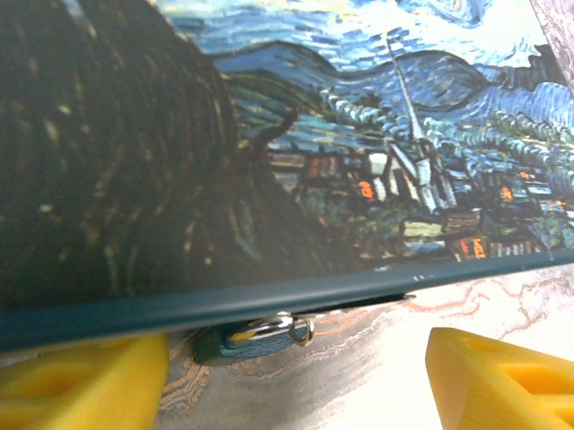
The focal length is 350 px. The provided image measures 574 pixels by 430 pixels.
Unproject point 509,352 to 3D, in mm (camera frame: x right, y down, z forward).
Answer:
(48, 29, 74)

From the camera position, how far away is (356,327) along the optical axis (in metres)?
0.132

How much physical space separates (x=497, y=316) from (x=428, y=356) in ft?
0.336

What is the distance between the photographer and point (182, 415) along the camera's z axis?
0.318ft

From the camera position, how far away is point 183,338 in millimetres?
103

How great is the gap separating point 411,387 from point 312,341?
0.153ft

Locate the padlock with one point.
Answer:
[254,341]

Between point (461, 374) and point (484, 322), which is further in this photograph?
point (484, 322)

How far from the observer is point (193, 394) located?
10.0cm

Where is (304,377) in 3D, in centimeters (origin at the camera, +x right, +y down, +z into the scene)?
(0.6, 5.4, 11.6)

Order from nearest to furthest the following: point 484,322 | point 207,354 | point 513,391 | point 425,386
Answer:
point 513,391 → point 207,354 → point 425,386 → point 484,322

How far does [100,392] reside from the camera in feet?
0.209

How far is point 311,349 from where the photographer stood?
0.121 metres

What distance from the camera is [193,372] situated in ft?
0.333

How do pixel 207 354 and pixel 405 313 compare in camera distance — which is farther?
pixel 405 313

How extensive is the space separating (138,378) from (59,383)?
1.5cm

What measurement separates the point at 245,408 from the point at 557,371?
0.080 meters

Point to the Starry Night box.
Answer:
(359, 179)

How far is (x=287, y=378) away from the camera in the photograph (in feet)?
0.374
